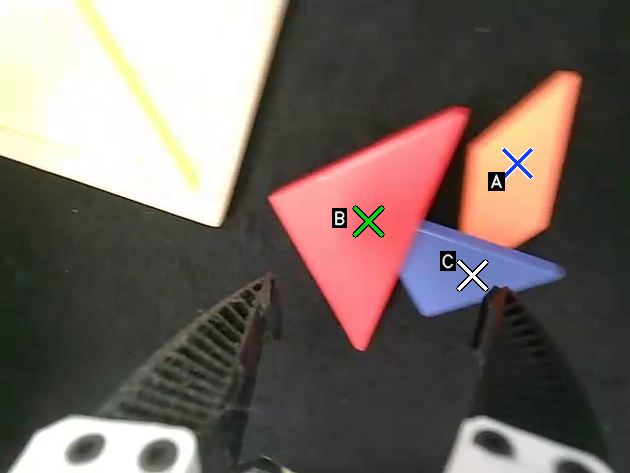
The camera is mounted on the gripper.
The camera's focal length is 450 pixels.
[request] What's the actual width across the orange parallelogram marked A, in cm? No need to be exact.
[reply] 3
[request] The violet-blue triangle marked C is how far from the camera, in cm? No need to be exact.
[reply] 16
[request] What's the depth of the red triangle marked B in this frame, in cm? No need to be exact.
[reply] 15
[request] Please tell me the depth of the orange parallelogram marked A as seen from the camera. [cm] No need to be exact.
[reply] 15
